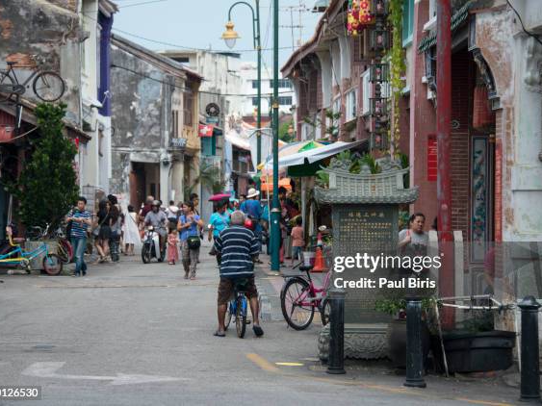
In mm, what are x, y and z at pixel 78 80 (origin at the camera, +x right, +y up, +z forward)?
(-5695, 3630, 32117)

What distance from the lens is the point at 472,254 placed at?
1318 centimetres

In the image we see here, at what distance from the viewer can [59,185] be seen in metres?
25.5

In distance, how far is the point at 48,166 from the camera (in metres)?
25.6

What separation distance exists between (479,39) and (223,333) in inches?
205

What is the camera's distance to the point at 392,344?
1204 cm

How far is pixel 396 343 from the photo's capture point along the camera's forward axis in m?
12.0

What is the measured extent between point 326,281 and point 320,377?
12.3ft

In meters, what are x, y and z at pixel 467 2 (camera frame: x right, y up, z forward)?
(2.74, 2.80, 15.14)

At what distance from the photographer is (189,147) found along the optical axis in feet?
199

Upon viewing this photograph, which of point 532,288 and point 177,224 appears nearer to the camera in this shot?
point 532,288

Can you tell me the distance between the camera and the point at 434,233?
13511 mm

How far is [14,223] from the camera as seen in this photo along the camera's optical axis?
27538mm

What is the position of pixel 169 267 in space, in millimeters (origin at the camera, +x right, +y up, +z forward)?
(-2670, -1716, 28684)

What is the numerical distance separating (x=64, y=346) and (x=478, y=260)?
5.17 meters

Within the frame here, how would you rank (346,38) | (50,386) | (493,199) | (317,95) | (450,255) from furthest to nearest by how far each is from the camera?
(317,95), (346,38), (493,199), (450,255), (50,386)

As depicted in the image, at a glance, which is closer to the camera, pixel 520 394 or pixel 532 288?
pixel 520 394

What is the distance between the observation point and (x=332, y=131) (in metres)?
34.7

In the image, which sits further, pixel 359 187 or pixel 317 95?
pixel 317 95

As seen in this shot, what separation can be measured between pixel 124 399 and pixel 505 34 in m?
7.38

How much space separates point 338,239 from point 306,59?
28.9 metres

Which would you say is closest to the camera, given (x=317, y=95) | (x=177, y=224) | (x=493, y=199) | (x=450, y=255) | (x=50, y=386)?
(x=50, y=386)

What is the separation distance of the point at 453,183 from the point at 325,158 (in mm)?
8075
